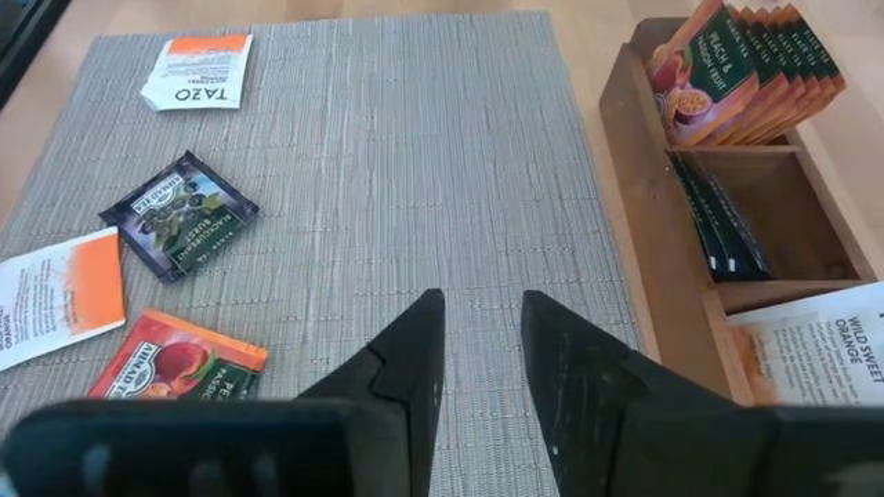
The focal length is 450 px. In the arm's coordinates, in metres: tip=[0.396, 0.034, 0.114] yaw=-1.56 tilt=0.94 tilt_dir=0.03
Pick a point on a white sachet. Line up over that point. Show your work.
White sachet: pixel (815, 344)
Spot straight below the gripper: (470, 428)
Offset right in the image ≈ 0.151 m
Offset up in the image ≈ 0.028 m
Image right, in the arm's axes = (cos(yaw), sin(yaw)) = (cos(-1.56), sin(-1.56)) = (0.011, -1.000)
Image up, in the arm's axes = (-sin(yaw), cos(yaw)) = (1.000, 0.011)
Move = offset right · image right + offset up · image up = 0.151 · (0.011, -1.000) + 0.028 · (1.000, 0.011) = (0.030, -0.151) m
New position = tip + move = (0.396, 0.034) + (0.030, -0.151) = (0.426, -0.117) m
Distance to move = √(0.030² + (-0.151)²) = 0.154 m
Lined up before the move (within 0.02 m)? 0.154 ≥ 0.02, so no
